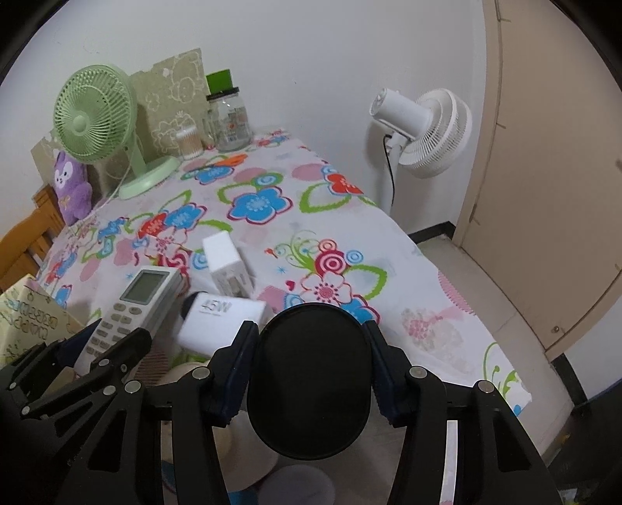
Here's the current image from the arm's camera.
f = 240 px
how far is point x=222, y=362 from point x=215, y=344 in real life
About 2.3 in.

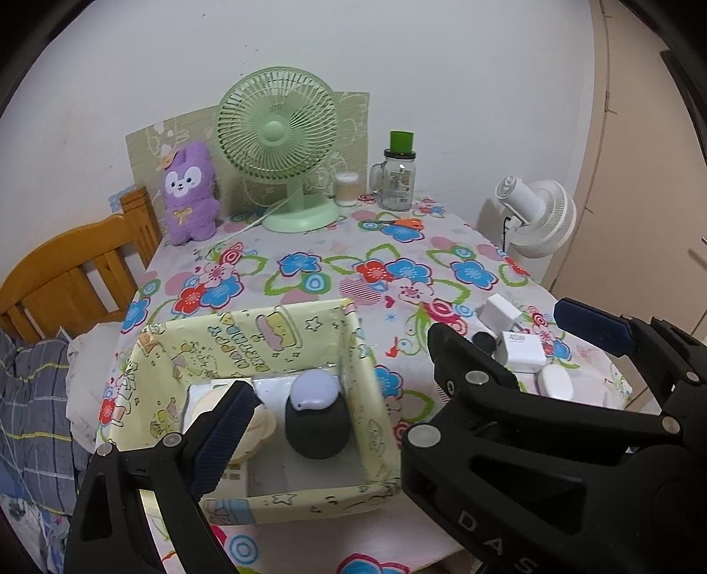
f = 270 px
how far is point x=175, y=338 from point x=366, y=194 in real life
About 24.0 in.

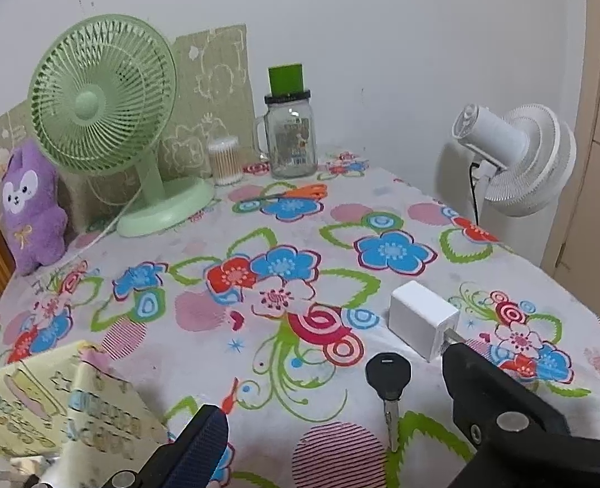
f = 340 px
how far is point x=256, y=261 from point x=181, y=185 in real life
About 10.9 in.

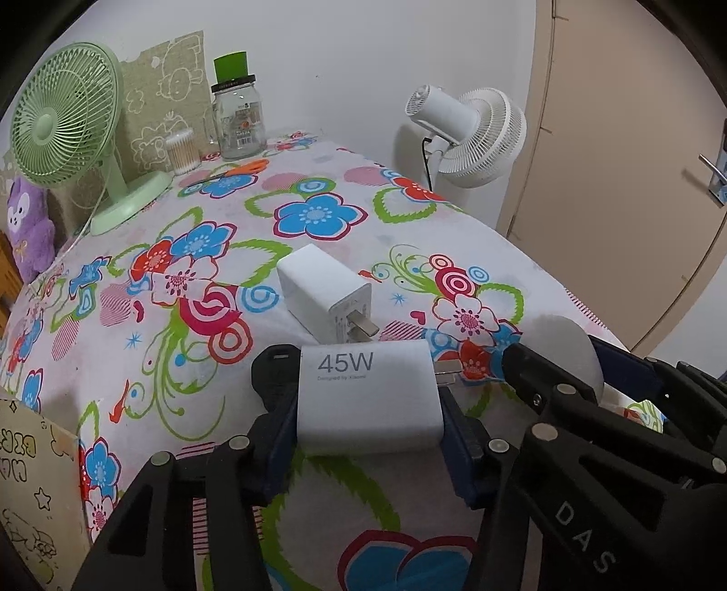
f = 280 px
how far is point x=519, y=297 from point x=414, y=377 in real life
About 4.4 in.

